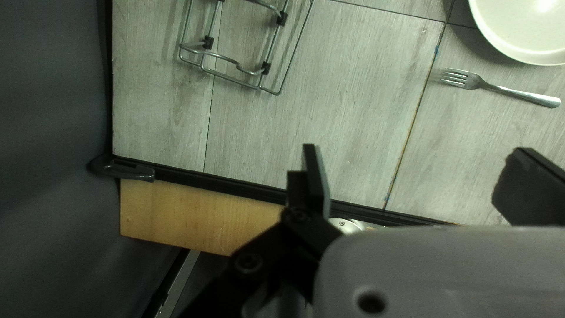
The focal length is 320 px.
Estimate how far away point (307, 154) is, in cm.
13.3
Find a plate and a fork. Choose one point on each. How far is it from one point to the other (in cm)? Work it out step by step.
Plate: pixel (521, 24), depth ≈ 42.0 cm
Fork: pixel (462, 79), depth ≈ 45.4 cm
Gap across the image ≈ 8.7 cm
Depth gap = 45.4 - 42.0 = 3.4 cm
Distance = √(gap across the image² + depth gap²) = √(8.7² + 3.4²) = 9.3 cm
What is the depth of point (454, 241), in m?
0.077
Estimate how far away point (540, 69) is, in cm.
44.1
